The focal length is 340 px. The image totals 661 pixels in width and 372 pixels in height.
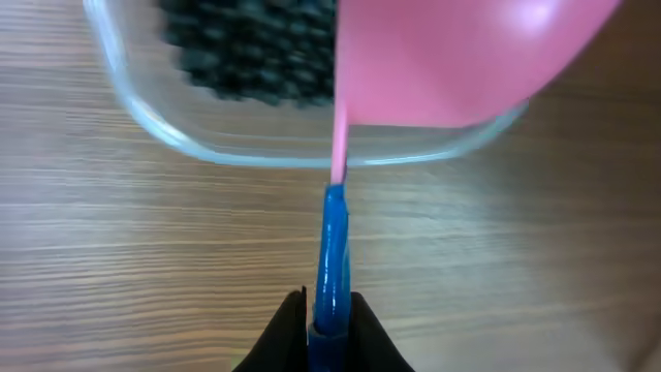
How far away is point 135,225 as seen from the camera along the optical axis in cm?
22.8

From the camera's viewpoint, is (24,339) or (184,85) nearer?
(184,85)

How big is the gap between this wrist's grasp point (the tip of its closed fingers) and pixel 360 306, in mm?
17

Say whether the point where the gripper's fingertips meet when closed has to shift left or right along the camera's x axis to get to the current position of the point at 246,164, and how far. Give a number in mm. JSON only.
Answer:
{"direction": "left", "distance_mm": 52}

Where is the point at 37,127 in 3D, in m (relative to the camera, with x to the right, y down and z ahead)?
(-0.162, -0.032, 0.186)

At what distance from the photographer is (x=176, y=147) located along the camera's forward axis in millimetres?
203

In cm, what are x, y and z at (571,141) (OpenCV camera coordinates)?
(18.1, -3.3, 24.5)

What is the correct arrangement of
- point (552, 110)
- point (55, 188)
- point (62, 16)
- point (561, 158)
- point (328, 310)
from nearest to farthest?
point (328, 310) → point (62, 16) → point (55, 188) → point (552, 110) → point (561, 158)

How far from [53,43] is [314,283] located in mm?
231

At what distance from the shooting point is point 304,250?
0.860 feet

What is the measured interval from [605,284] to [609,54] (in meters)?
0.258

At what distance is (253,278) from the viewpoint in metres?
0.269

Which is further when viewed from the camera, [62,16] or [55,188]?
[55,188]

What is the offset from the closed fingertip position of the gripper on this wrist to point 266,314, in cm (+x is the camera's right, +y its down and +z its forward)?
(-5.3, 7.9, 20.1)

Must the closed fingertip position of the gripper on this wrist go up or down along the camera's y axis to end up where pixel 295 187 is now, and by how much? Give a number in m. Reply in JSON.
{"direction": "up", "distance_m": 0.033}

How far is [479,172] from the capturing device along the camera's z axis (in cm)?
24.8

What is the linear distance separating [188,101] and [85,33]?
0.185ft

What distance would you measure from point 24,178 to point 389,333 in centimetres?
32.0

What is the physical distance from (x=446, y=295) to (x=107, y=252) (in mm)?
288

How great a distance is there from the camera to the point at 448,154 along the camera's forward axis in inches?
9.30

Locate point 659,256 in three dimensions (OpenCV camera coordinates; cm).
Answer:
(33.6, 7.2, 33.5)

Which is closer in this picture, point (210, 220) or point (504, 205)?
point (210, 220)

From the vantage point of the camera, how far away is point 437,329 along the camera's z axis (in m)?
0.346

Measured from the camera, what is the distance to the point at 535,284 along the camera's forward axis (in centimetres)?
33.1

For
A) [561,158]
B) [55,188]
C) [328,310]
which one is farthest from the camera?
[561,158]

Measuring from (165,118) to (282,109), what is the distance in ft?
0.222

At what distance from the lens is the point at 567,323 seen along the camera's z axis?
0.380 m
